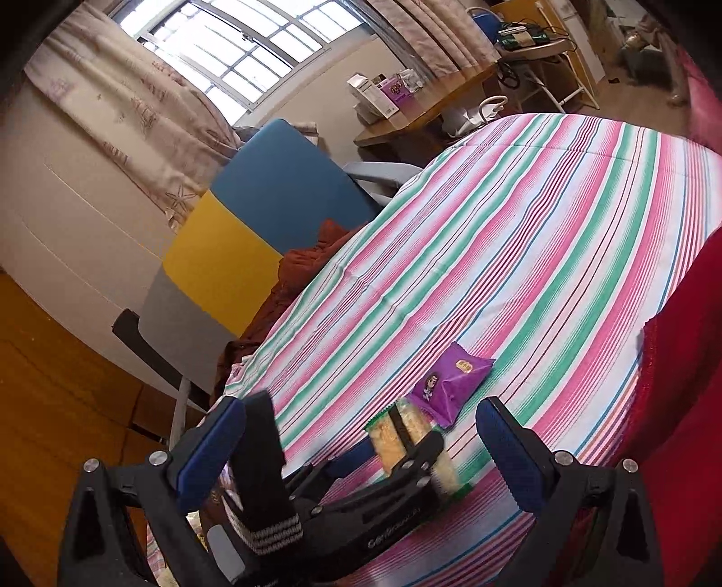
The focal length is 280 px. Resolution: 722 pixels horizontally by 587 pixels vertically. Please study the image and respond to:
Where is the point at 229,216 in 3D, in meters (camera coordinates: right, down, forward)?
(-0.471, -0.359, 0.880)

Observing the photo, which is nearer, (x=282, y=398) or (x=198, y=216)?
(x=282, y=398)

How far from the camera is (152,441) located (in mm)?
1090

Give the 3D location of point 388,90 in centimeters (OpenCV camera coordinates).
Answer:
(12.0, -92.3, 85.9)

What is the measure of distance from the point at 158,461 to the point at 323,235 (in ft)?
2.554

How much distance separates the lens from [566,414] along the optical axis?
0.459 feet

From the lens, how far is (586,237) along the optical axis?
18.6cm

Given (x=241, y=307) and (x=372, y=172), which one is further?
(x=241, y=307)

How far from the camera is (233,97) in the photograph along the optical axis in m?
0.887

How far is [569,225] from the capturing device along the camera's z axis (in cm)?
20.8

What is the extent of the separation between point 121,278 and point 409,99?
1.617 metres

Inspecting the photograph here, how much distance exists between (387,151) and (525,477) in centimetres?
135.1

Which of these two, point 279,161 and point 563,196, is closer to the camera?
point 563,196

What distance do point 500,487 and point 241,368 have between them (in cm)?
53.8

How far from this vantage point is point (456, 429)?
0.641 feet

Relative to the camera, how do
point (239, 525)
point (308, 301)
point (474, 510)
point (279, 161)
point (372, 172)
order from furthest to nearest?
1. point (279, 161)
2. point (372, 172)
3. point (308, 301)
4. point (474, 510)
5. point (239, 525)

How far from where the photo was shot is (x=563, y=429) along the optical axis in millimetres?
136

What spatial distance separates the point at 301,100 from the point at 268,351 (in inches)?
44.43

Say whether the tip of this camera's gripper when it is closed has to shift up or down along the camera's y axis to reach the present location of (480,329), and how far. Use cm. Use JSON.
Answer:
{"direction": "up", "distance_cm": 2.4}

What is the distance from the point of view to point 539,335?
0.185 metres

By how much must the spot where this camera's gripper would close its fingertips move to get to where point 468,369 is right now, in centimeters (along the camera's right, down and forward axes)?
(7.9, 0.3, 6.1)

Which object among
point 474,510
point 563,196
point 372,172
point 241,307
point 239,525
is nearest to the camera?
point 239,525

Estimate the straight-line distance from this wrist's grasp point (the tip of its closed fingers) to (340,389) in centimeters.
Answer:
19.7

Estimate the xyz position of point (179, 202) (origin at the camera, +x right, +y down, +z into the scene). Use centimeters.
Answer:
(-78.0, -49.0, 94.6)

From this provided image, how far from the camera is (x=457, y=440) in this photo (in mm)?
189

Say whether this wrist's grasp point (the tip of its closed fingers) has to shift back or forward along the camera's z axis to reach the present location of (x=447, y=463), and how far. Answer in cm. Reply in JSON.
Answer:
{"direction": "forward", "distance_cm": 4.5}

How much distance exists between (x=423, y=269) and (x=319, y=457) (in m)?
0.252
